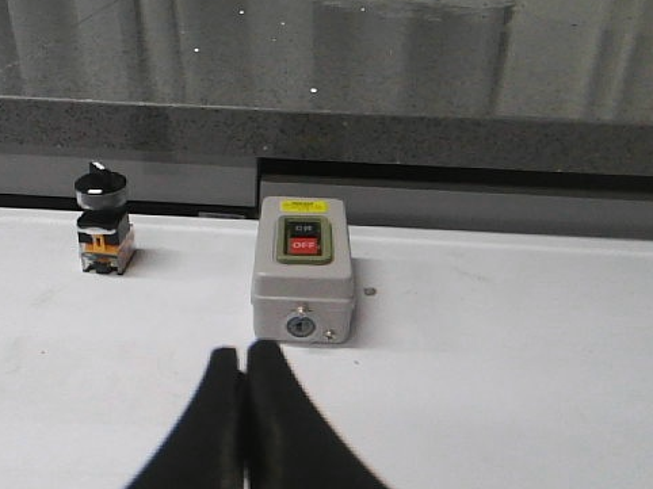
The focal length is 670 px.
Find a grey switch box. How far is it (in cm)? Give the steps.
Location: (302, 293)
Edge pixels: (253, 268), (350, 272)
Size in the image = √((350 - 253)² + (272 - 268)²) = 97 px
Real size ≈ 5.6 cm
Depth = focal length × real size / size in the image = 670 × 5.6 / 97 = 38.7 cm
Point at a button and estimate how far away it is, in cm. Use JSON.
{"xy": [305, 245], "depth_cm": 40.0}
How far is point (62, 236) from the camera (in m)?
0.516
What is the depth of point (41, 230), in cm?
52.2
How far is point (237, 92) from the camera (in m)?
0.522
